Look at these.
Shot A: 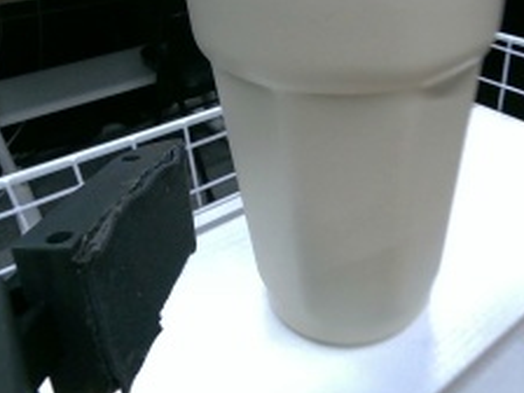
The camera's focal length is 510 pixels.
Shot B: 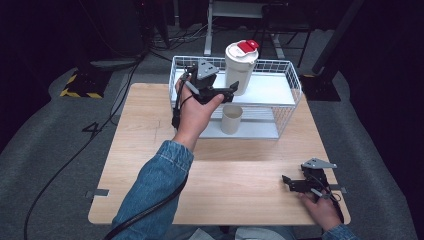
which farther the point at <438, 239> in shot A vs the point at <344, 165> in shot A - The point at <438, 239> in shot A
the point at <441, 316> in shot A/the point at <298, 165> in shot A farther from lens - The point at <441, 316> in shot A
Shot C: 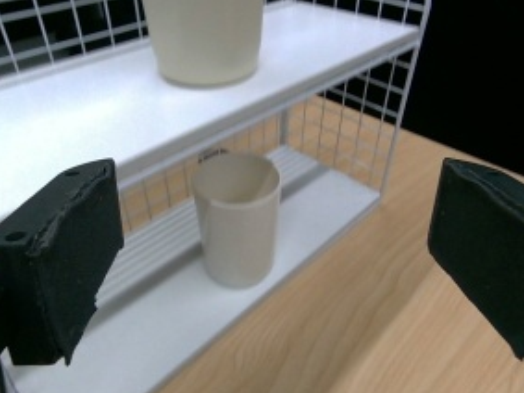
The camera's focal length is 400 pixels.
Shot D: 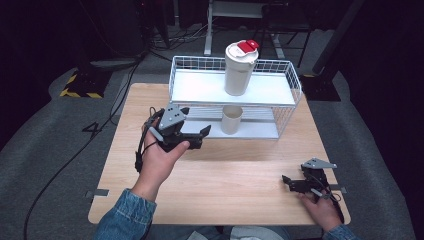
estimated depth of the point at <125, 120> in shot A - 2217 mm
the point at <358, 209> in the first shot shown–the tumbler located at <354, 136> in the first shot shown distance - 25 mm
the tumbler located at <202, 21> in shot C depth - 224 mm
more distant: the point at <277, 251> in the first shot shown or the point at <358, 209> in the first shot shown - The point at <277, 251> in the first shot shown
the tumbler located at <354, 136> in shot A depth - 134 mm
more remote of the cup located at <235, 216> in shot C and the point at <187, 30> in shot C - The cup located at <235, 216> in shot C
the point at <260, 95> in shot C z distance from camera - 244 mm
